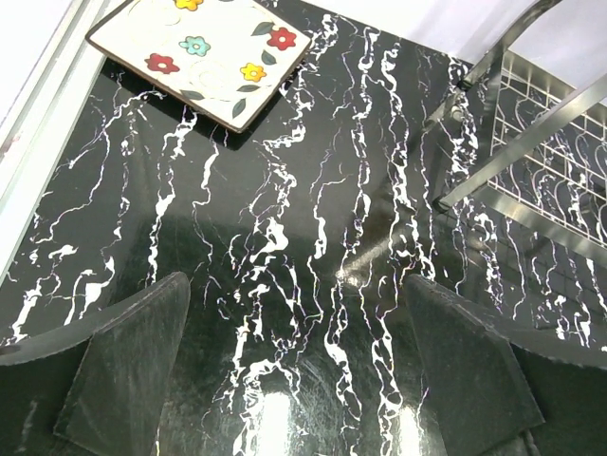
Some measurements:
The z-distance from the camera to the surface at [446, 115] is 0.584 m.
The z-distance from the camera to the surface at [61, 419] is 0.068 m.
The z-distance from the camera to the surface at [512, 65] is 0.591 m.
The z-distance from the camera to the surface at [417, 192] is 0.504 m.
